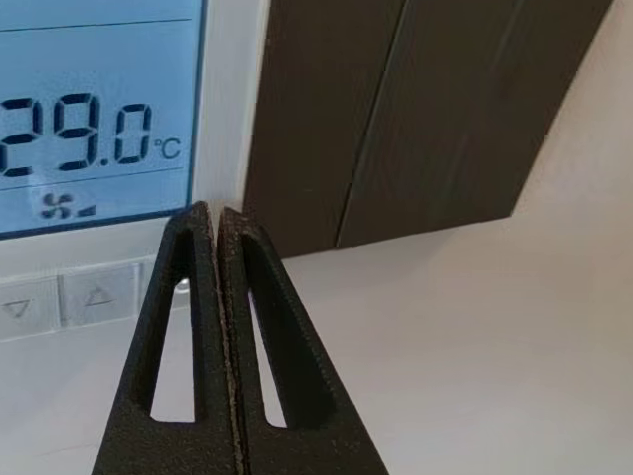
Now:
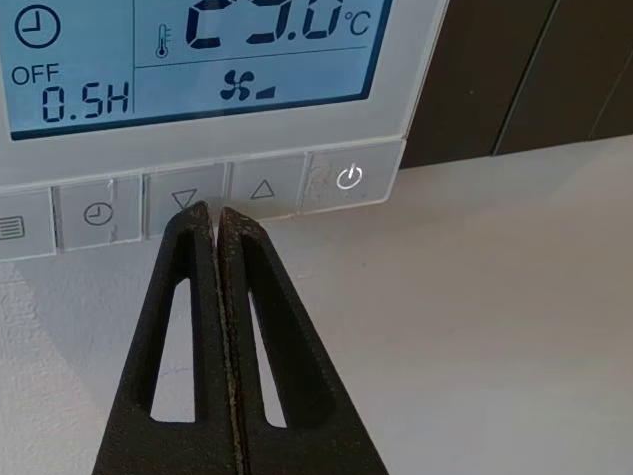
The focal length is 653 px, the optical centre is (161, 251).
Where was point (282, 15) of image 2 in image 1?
[91, 145]
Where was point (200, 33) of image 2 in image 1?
[11, 164]
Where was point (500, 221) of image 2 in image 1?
[365, 302]
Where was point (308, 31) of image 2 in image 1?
[119, 157]
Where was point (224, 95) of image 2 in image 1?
[45, 215]
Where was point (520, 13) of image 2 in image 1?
[335, 128]
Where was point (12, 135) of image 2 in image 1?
out of view
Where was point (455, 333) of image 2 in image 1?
hidden
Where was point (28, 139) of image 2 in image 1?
out of view
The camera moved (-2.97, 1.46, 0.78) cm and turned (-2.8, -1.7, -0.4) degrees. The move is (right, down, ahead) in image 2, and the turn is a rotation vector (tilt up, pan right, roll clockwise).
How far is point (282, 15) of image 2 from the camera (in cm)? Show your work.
Match in image 1: (91, 145)
Lens distortion: small
With the camera's turn undone = (91, 145) rotated by (2.8, 1.7, 0.4) degrees = (111, 112)
Disparity in x = 111 − 282 = -171 px
Pixels from centre = 111 − 161 = -50 px
Depth = (focal length × move right − pixels from centre × move ahead) ÷ disparity = (653 × (-2.97) − (-50) × 0.78) ÷ (-171) = (-1939.41 − (-39)) ÷ (-171) = -1900.41 ÷ (-171) = 11.1 cm
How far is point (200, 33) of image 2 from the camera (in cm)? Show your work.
Match in image 1: (11, 164)
Lens distortion: small
With the camera's turn undone = (11, 164) rotated by (2.8, 1.7, 0.4) degrees = (31, 131)
Disparity in x = 31 − 200 = -169 px
Pixels from centre = 31 − 161 = -130 px
Depth = (focal length × move right − pixels from centre × move ahead) ÷ disparity = (653 × (-2.97) − (-130) × 0.78) ÷ (-169) = (-1939.41 − (-101.4)) ÷ (-169) = -1838.01 ÷ (-169) = 10.9 cm
